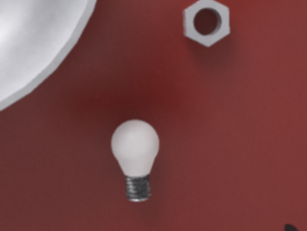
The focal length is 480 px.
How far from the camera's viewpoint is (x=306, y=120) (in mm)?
235

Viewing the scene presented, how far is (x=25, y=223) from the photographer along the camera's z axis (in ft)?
0.782

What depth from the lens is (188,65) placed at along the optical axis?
227 mm

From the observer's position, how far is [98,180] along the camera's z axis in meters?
0.236

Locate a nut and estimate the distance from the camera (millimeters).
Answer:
(220, 27), 214 millimeters

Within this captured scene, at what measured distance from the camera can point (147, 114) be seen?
0.757 feet

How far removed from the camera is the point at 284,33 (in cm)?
22.6

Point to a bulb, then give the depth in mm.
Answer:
(136, 156), 212 mm

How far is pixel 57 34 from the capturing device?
7.53 inches
